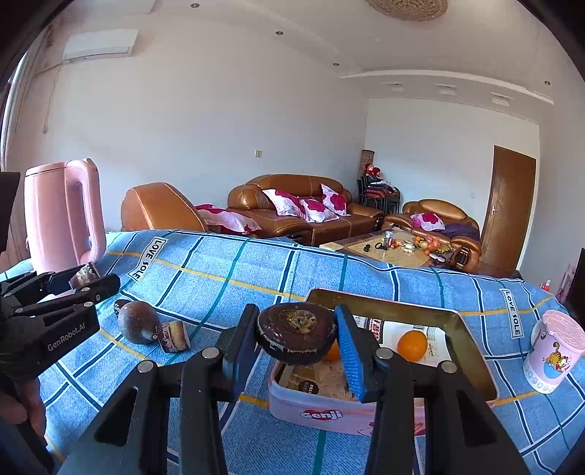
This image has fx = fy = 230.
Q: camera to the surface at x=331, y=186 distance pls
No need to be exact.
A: The surface at x=331, y=186 sits about 129 inches away.
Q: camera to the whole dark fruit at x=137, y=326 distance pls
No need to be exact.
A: The whole dark fruit at x=137, y=326 sits about 7 inches away.
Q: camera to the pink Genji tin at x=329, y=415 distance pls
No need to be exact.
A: The pink Genji tin at x=329, y=415 sits about 5 inches away.
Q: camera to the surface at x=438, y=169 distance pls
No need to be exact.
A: The surface at x=438, y=169 sits about 129 inches away.
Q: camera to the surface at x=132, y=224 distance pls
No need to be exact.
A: The surface at x=132, y=224 sits about 44 inches away.
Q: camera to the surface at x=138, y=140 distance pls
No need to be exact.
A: The surface at x=138, y=140 sits about 61 inches away.
